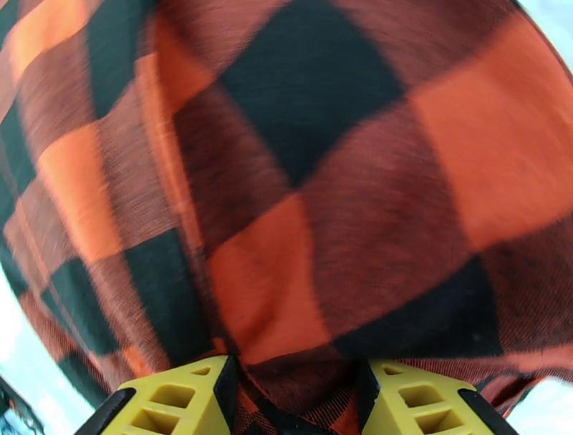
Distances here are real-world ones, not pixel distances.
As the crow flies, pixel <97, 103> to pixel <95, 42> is 0.020 metres.
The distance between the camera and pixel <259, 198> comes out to 0.078 metres.
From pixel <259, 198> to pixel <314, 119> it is 0.025 metres.
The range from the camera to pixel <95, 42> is 0.059 metres.
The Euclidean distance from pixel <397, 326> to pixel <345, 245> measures 0.028 metres.
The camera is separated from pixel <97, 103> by 0.064 metres.
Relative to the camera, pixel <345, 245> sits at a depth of 0.079 metres.
